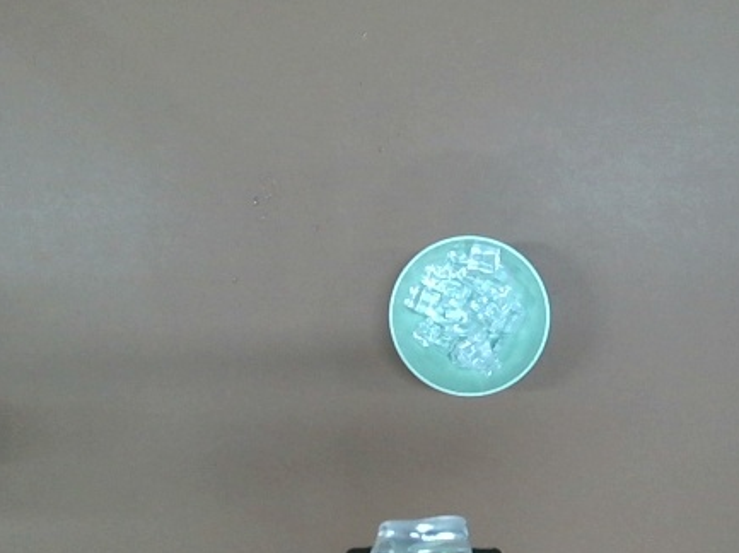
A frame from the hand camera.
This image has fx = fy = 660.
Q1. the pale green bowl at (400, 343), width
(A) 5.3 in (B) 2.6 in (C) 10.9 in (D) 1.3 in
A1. A

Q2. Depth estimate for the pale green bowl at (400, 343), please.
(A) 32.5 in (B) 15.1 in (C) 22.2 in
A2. C

